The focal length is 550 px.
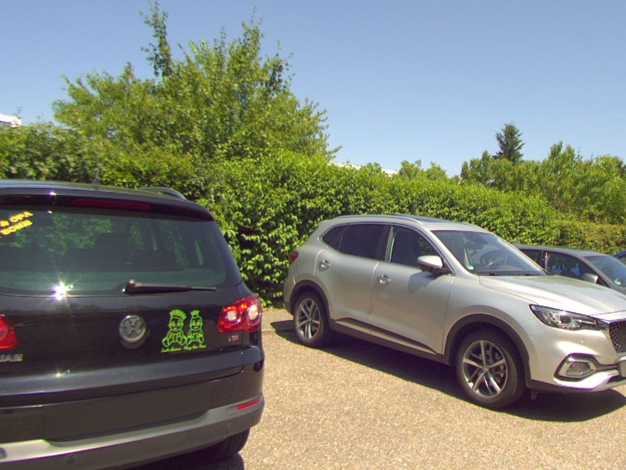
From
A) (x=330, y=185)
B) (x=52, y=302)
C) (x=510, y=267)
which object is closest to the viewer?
(x=52, y=302)

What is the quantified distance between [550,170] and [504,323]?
1553 cm

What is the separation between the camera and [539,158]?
19499mm

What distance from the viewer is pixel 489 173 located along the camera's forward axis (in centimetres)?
1997

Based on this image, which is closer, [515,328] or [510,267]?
[515,328]

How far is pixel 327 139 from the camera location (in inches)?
598

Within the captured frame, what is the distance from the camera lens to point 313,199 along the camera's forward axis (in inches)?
367

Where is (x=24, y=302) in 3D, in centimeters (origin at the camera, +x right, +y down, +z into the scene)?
(-120, 27, 245)

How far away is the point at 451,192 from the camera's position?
11278mm

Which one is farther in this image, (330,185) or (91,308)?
(330,185)

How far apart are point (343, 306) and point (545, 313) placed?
2532 millimetres

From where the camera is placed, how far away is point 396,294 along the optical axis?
570 centimetres

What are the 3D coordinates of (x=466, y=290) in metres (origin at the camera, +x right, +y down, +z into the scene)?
(1.42, 0.49, 4.95)

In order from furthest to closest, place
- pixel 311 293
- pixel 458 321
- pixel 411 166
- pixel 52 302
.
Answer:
pixel 411 166 → pixel 311 293 → pixel 458 321 → pixel 52 302

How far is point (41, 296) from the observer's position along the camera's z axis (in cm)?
252

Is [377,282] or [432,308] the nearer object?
[432,308]

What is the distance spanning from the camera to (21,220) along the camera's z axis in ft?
8.58

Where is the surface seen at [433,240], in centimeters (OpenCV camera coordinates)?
(124, 5, 556)

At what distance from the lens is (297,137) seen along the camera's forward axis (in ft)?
40.8

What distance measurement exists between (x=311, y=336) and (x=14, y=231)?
4600 millimetres

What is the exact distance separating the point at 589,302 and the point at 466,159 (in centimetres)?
1594

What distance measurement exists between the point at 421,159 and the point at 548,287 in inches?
1650

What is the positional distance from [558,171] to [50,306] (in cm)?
1795
